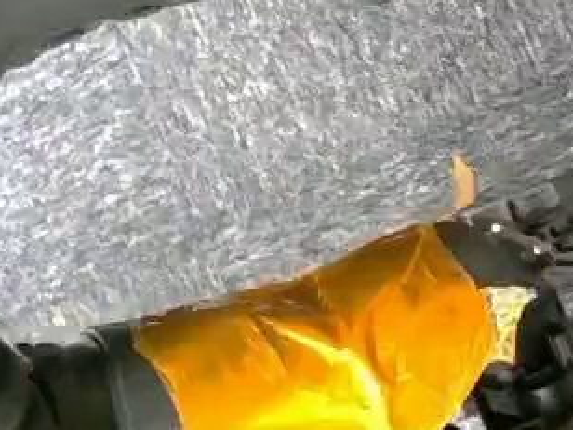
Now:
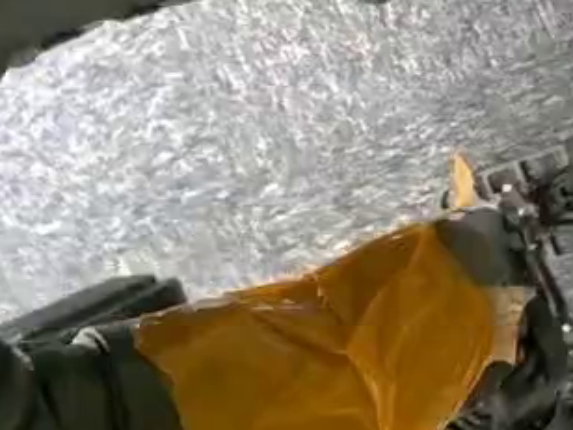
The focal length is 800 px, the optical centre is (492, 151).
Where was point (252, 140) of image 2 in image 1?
[210, 180]
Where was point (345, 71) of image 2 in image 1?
[315, 107]
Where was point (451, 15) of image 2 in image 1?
[432, 50]
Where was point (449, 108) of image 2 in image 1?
[428, 146]
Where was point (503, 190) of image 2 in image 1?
[491, 229]
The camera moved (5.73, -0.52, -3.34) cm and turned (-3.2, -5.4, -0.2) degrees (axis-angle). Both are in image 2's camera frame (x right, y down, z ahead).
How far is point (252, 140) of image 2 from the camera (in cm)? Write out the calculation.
Same point in image 1: (210, 180)
Lens distortion: small
Without the rotation = (210, 180) rotated by (3.2, 5.4, 0.2) degrees = (292, 134)
Disparity in x = 292 - 252 = 40 px
Pixels from centre = 292 - 492 = -200 px
Depth = (focal length * move right - pixels from centre * move ahead) / disparity = (800 * 5.73 - (-200) * (-3.34)) / 40 = (4584 - 668) / 40 = 3916 / 40 = 97.9 cm
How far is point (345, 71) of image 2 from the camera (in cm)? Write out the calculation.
Same point in image 1: (315, 107)
Lens distortion: small
Without the rotation = (315, 107) rotated by (3.2, 5.4, 0.2) degrees = (392, 63)
Disparity in x = 392 - 345 = 47 px
Pixels from centre = 392 - 492 = -100 px
Depth = (focal length * move right - pixels from centre * move ahead) / disparity = (800 * 5.73 - (-100) * (-3.34)) / 47 = (4584 - 334) / 47 = 4250 / 47 = 90.4 cm
